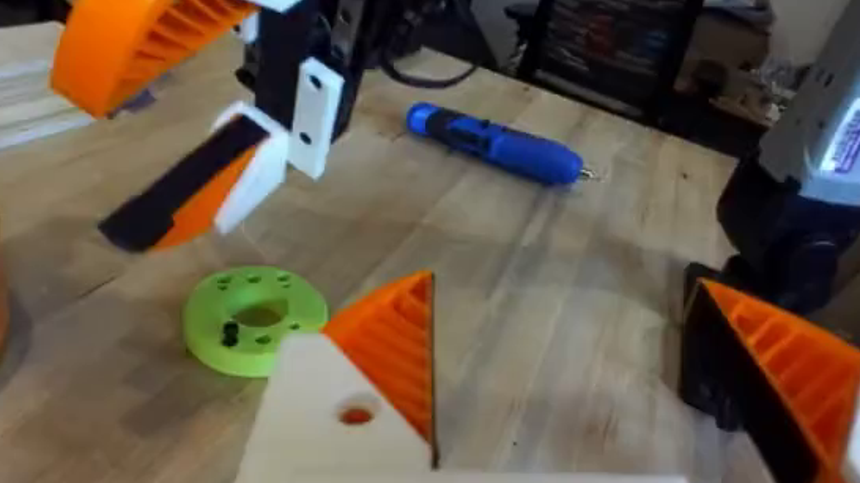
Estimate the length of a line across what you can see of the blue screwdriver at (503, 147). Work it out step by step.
Real size ~ 24.0 cm
Opposite edges: (409, 116), (592, 177)
Size in the image = sqrt((592 - 409)**2 + (177 - 116)**2) = 193 px
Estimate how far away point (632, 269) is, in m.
0.554
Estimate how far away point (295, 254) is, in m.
0.454
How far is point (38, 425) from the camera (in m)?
0.295
